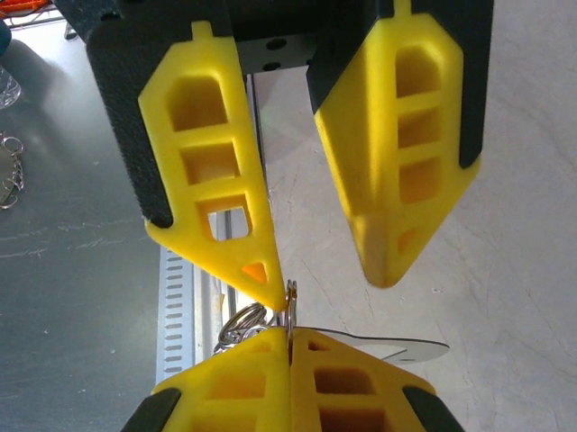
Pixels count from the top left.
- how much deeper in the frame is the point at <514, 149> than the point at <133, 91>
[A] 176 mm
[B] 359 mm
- B
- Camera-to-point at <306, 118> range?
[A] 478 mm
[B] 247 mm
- A
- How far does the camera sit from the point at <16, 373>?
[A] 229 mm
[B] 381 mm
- B
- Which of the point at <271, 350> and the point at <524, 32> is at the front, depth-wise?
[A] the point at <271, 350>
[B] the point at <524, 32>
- A
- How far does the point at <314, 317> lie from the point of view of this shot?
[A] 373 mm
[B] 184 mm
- A
